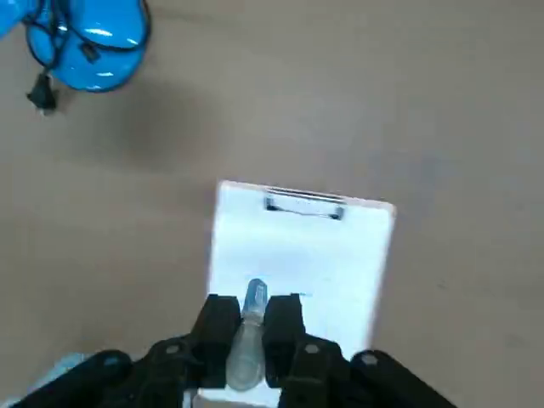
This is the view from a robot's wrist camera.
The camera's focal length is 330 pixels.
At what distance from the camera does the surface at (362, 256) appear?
0.418 m.
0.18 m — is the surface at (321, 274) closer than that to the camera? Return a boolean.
False
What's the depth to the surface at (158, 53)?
0.391 m.
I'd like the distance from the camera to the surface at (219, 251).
0.425 m.
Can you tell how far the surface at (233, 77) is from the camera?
0.393 m.
